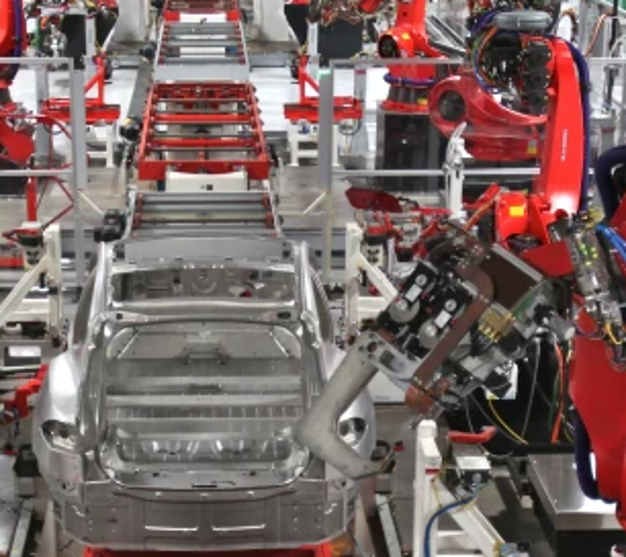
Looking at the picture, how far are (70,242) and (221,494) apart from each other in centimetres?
611

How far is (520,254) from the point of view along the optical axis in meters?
5.03

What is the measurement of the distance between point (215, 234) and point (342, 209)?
5.06 metres

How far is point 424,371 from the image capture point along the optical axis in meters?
4.68

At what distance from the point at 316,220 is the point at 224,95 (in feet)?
4.66

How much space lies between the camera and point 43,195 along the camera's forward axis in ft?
42.0

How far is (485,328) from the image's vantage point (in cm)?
468

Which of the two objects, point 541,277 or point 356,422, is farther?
point 356,422

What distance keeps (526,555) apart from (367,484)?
254 centimetres

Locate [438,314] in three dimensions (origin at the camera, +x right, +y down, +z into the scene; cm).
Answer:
(39, 11, 464)

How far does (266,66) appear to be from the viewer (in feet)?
64.9

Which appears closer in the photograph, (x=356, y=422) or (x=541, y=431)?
(x=356, y=422)

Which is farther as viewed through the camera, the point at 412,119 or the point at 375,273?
the point at 412,119

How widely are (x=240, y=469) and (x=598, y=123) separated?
659 cm

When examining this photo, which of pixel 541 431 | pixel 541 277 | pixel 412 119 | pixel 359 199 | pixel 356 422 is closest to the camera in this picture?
pixel 541 277

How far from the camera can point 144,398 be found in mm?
6101

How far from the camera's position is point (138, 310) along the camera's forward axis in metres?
5.99

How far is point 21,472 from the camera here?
24.6ft

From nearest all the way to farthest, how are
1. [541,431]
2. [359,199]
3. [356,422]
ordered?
[356,422] < [541,431] < [359,199]

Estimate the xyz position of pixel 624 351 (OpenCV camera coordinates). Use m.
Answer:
(1.03, 0.24, 4.98)

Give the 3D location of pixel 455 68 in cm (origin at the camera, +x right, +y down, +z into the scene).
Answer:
(120, -178, 1264)

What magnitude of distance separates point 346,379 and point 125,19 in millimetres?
16125

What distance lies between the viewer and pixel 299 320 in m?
5.94
